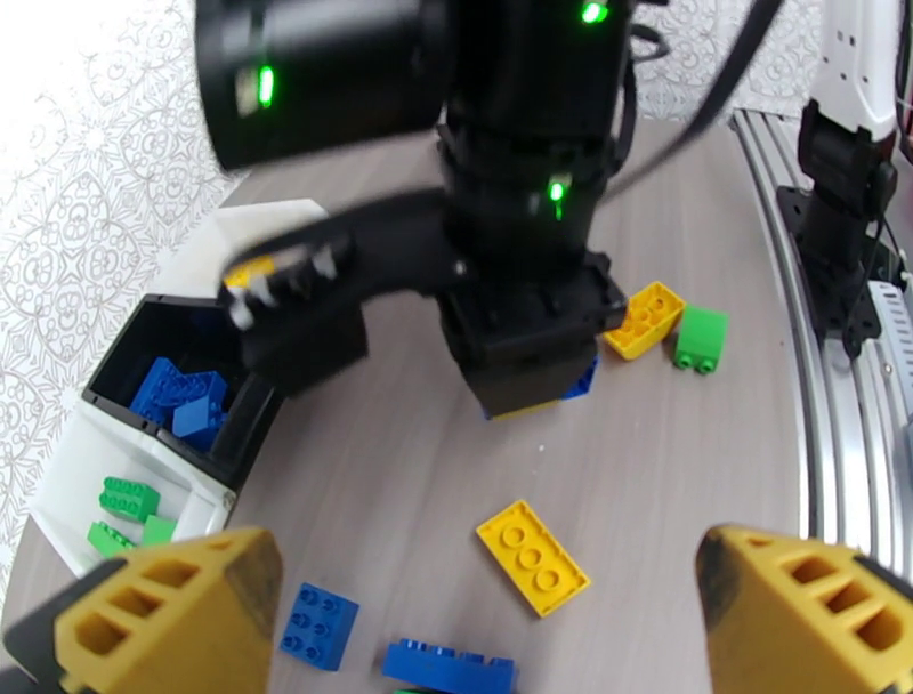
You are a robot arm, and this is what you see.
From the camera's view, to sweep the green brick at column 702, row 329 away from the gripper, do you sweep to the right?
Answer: yes
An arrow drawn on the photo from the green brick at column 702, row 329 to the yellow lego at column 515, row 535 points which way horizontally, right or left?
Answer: left
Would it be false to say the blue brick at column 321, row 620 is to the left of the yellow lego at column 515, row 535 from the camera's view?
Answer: no
